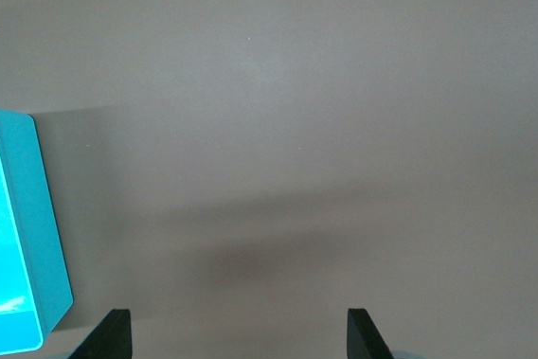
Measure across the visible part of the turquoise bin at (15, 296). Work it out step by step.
Physical size ≈ 32.4 cm
Opposite edges: (15, 113), (15, 351)
Apparent size = 351 - 113 = 238 px
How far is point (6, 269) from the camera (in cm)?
56.5
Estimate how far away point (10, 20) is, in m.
0.512
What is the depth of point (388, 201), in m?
0.559
